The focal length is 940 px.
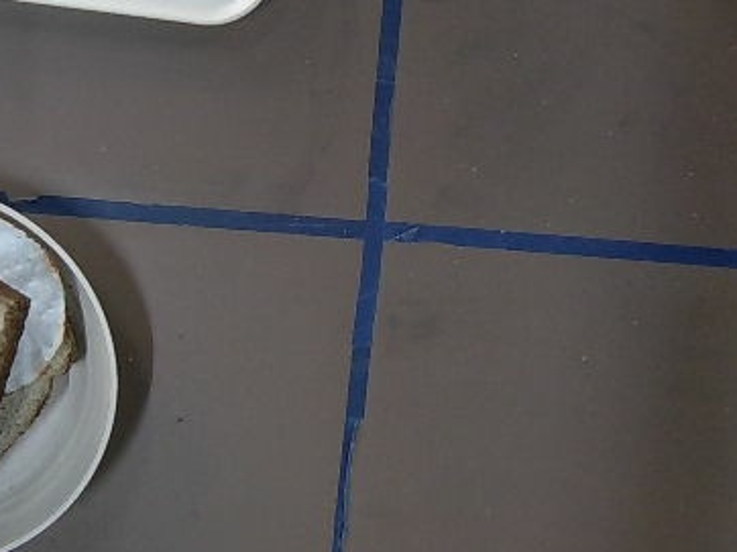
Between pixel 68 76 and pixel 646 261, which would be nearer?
pixel 68 76

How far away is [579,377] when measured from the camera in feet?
1.68

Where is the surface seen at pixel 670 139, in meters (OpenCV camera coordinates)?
(0.156, -0.071, 0.494)

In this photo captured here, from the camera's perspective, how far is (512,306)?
1.650 feet

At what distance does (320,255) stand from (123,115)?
0.12 m

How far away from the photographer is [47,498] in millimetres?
486

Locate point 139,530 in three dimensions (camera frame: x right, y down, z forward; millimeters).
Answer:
(-124, 137, 508)

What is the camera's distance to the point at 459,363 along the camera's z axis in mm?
506

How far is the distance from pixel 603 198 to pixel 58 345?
290 millimetres

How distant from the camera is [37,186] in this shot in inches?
18.69

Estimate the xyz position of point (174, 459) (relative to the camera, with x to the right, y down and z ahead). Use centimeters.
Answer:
(-10.4, 9.8, 50.3)

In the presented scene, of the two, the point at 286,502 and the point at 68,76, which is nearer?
the point at 68,76

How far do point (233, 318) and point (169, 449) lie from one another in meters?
0.08

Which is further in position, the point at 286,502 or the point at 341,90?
the point at 286,502

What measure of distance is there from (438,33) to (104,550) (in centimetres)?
32.7

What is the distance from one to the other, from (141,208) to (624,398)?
275 millimetres

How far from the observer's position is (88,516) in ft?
1.66

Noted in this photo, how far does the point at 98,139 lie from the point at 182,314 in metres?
0.10

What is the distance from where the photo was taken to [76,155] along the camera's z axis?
0.47m

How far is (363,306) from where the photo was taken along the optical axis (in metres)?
0.50

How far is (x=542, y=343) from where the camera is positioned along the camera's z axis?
508 millimetres
